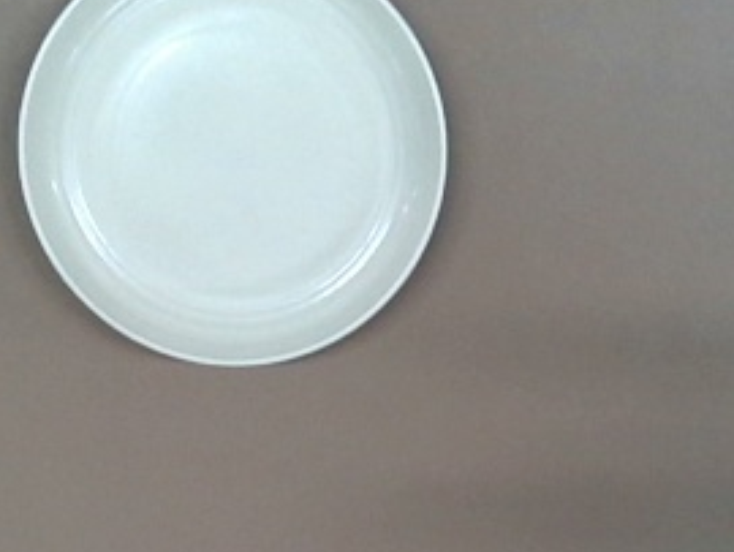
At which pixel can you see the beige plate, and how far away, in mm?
(232, 150), 515 mm

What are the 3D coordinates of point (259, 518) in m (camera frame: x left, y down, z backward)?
(0.058, 0.131, -0.556)

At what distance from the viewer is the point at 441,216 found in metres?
0.534

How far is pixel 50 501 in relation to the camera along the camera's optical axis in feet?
1.786

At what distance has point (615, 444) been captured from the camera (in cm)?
56.5

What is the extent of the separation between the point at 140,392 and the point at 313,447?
95 millimetres

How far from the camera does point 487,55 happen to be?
52.3 centimetres

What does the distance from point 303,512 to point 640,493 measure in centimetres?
18.4

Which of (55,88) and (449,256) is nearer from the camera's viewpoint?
(55,88)

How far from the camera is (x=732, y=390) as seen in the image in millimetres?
565

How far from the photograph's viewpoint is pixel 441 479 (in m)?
0.560

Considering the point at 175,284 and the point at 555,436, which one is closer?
the point at 175,284

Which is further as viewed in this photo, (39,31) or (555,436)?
(555,436)

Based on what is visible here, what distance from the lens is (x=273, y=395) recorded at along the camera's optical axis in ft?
1.784

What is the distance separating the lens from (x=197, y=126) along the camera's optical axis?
51.1 centimetres

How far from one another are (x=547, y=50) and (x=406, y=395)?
0.602 ft

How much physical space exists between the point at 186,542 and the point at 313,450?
0.286 ft

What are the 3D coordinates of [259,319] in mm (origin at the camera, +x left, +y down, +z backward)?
(54, 23, -525)
